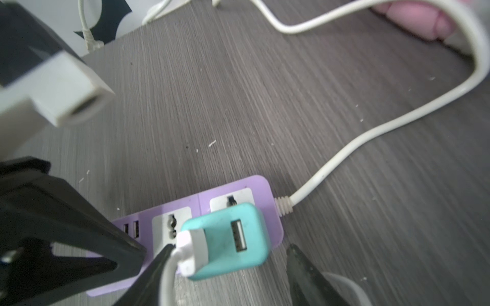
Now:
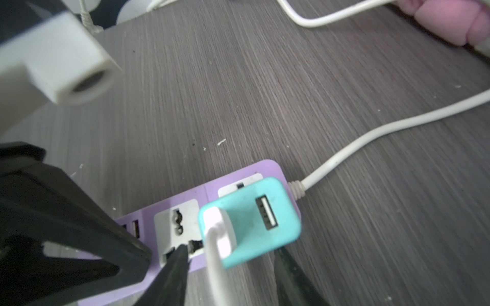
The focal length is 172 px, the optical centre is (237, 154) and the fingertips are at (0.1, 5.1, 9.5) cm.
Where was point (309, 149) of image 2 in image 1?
[292, 145]
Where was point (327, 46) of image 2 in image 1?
[309, 47]
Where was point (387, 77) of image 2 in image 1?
[365, 73]
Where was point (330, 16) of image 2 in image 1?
[310, 20]
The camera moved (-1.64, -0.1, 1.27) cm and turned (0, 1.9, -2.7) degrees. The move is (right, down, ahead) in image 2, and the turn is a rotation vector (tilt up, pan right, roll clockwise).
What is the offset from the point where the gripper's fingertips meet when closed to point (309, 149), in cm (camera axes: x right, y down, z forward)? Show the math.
Same point in image 1: (292, 145)
Lens distortion: small
With the camera's turn undone = (292, 145) rotated by (0, -1.9, 2.7) degrees = (286, 148)
Shift in x = 286 - 309 = -23 px
Pixels from centre = 286 - 237 = 49 px
Depth = (focal length · move right - pixels from centre · move ahead) / shift = (172 · (-1.64) - 49 · 1.27) / (-23) = (-282.08 - 62.23) / (-23) = -344.31 / (-23) = 15.0 cm
Right of the camera = (x - centre x) · depth / focal length = (309 - 237) · 15.0 / 172 = 6.3 cm
Down from the camera = (y - centre y) · depth / focal length = (149 - 154) · 15.0 / 172 = -0.4 cm
From the fingertips = (right, down, depth) - fingertips = (6.3, -0.4, 15.0) - (0.1, 5.1, 9.5) = (6.2, -5.5, 5.5) cm
Between the fingers? no
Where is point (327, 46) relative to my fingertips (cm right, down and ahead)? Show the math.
Same point in image 1: (309, 47)
Lens distortion: small
With the camera's turn undone = (309, 47) rotated by (0, -1.9, 2.7) degrees = (307, 52)
Shift in x = 307 - 327 = -20 px
Pixels from centre = 307 - 237 = 70 px
Depth = (focal length · move right - pixels from centre · move ahead) / shift = (172 · (-1.64) - 70 · 1.27) / (-20) = (-282.08 - 88.9) / (-20) = -370.98 / (-20) = 18.5 cm
Right of the camera ≈ 9.8 cm
Down from the camera ≈ -10.8 cm
From the fingertips = (right, down, depth) - fingertips = (9.8, -10.8, 18.5) - (0.1, 5.1, 9.5) = (9.7, -15.9, 9.0) cm
Between the fingers? no
